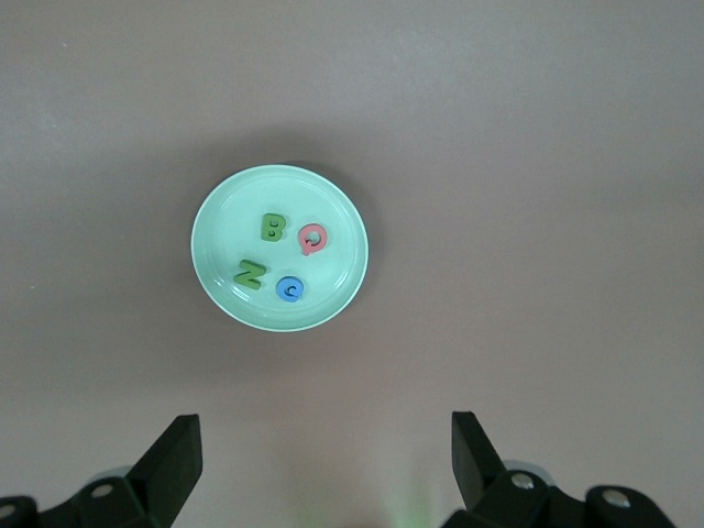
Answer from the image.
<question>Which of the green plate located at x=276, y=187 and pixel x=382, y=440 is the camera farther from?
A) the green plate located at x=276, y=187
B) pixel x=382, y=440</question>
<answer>B)</answer>
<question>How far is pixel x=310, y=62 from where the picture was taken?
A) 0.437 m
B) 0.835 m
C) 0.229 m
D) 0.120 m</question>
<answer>A)</answer>
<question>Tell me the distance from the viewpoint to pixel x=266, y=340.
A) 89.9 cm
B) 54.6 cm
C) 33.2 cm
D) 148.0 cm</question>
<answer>B)</answer>
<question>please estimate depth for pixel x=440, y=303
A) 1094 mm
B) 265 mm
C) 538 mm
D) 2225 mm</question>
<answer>C)</answer>
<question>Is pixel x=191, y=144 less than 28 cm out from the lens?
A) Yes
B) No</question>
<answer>B)</answer>
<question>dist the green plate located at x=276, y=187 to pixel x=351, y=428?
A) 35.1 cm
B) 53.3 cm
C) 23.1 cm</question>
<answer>A)</answer>
